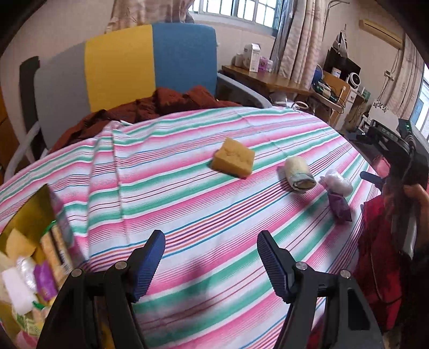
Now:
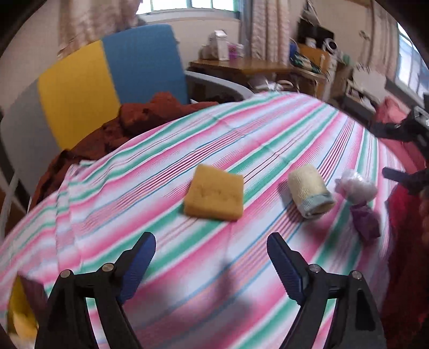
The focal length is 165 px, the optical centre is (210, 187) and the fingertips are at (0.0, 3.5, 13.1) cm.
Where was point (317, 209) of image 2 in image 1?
[302, 184]
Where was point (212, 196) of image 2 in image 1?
[233, 157]
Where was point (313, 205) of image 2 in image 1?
[299, 178]
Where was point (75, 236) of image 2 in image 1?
[117, 166]
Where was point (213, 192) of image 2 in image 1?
[234, 154]
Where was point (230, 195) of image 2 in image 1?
[245, 160]
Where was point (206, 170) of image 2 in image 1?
[232, 141]
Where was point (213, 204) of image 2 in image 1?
[233, 161]
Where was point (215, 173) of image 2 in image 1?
[237, 145]
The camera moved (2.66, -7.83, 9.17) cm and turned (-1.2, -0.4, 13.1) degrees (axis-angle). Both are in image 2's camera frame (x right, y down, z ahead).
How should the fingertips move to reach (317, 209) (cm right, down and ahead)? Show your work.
In image 1: (302, 184)
Lens distortion: too large to triangulate
Depth by eye ≈ 17.8 cm
Right of the camera ≈ 13.6 cm
Down from the camera ≈ 2.8 cm
Offset = (right, down, depth) - fingertips = (13.6, 2.8, 17.8) - (0.0, 3.5, 13.1) = (13.6, -0.7, 4.7) cm
Between the fingers? no
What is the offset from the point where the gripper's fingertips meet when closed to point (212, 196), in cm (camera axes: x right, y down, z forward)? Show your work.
In image 1: (233, 157)
Lens distortion: small
Corrected for the turn = (233, 157) rotated by (1.2, 0.4, -13.1) degrees = (226, 149)
Shift in y = 149 - 196 = -47 px
Pixels from centre = 149 - 187 = -38 px
Depth = (focal length × move down - pixels from centre × move ahead) / shift = (165 × (-7.83) - (-38) × 9.17) / (-47) = (-1291.95 - (-348.46)) / (-47) = -943.49 / (-47) = 20.1 cm
Right of the camera = (x - centre x) × depth / focal length = (212 - 210) × 20.1 / 165 = 0.2 cm
Down from the camera = (y - centre y) × depth / focal length = (196 - 187) × 20.1 / 165 = 1.1 cm
Offset = (right, down, depth) - fingertips = (0.2, 1.1, 20.1) - (0.0, 3.5, 13.1) = (0.2, -2.4, 7.0) cm
Between the fingers? no
